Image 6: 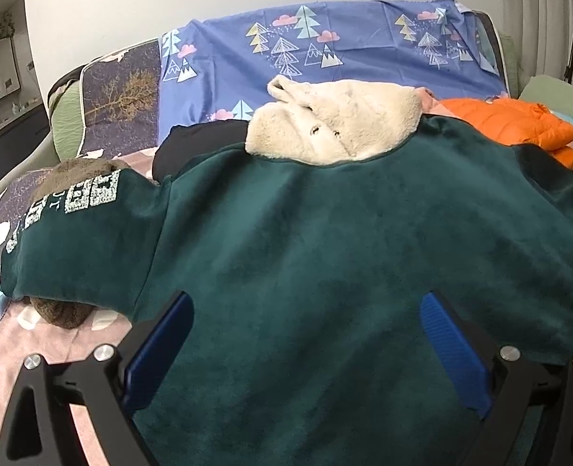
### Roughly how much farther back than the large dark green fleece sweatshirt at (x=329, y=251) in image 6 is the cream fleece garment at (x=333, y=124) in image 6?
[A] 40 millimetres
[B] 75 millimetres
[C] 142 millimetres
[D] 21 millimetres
B

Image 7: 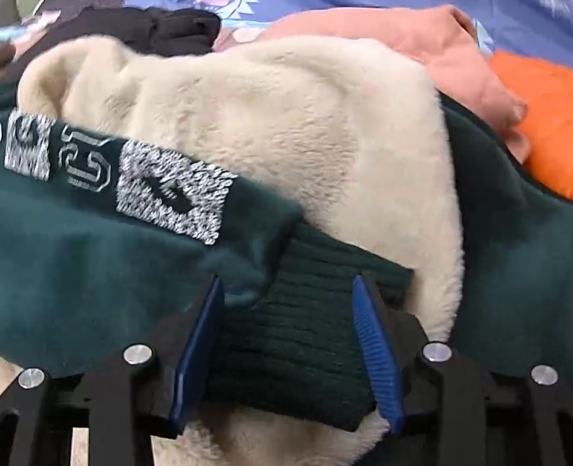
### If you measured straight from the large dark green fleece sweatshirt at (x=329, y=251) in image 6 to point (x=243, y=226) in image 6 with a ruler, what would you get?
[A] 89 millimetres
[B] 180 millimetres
A

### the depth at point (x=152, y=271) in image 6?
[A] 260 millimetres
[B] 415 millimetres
A

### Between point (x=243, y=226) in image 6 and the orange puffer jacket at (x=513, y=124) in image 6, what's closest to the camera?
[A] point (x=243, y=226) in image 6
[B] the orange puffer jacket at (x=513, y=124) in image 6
A

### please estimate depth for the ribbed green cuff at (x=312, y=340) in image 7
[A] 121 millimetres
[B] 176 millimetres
A

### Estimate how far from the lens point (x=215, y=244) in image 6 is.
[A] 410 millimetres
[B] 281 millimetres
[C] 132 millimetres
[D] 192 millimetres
B

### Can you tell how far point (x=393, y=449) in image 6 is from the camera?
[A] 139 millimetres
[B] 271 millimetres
A

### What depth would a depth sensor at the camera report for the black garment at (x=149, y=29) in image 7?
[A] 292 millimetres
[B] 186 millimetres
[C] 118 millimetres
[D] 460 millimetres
A

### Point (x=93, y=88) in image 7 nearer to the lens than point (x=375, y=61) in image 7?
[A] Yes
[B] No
B

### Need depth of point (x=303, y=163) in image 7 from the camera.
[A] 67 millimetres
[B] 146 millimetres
B

